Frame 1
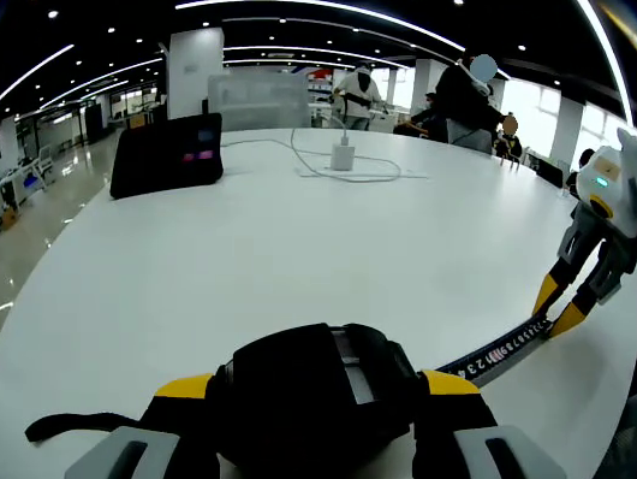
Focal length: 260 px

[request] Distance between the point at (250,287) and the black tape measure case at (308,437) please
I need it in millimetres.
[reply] 176 mm
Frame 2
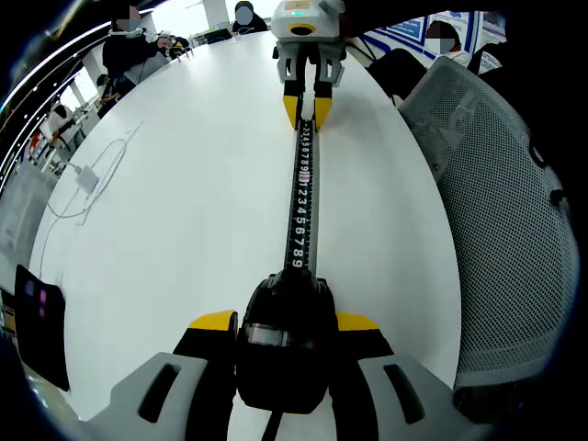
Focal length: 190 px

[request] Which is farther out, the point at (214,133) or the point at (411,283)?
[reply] the point at (214,133)
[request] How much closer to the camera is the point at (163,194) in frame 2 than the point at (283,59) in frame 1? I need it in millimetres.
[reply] 5358 mm
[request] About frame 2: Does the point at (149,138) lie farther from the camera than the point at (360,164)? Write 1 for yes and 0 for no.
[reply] 1
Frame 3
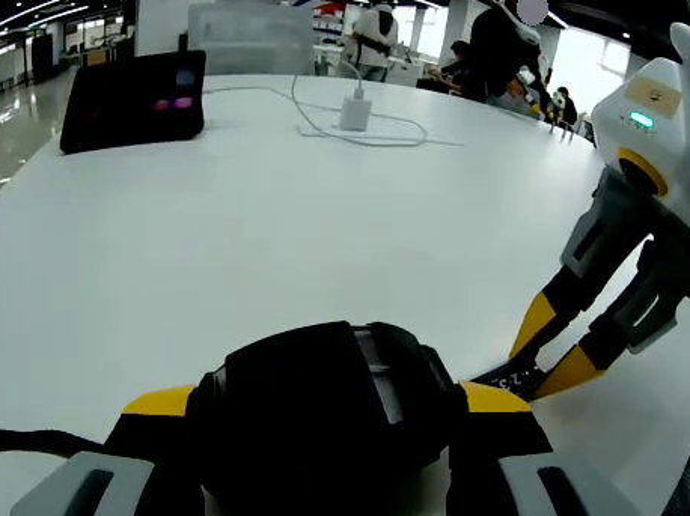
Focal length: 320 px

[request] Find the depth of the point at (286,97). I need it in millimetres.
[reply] 654 mm
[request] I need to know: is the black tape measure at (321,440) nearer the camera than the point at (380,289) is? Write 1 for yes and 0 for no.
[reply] 1
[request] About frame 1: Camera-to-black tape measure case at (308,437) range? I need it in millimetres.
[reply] 57 mm
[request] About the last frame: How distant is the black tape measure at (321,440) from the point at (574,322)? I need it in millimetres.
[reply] 261 mm
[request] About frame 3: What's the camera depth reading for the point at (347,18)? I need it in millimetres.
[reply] 4996 mm
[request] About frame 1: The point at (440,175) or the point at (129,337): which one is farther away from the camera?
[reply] the point at (440,175)
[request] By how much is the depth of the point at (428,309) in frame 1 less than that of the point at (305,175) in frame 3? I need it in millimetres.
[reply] 140 mm
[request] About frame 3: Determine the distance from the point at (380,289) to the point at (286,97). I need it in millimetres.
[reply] 599 mm
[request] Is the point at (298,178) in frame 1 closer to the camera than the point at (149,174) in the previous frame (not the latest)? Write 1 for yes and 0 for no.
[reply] 0
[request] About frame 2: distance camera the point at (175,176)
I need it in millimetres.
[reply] 236 mm
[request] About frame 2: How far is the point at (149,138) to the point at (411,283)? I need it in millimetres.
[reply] 501 mm
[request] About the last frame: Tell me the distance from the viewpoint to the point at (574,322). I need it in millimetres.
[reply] 226 mm
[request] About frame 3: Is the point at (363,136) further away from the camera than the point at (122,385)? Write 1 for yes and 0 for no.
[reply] 1
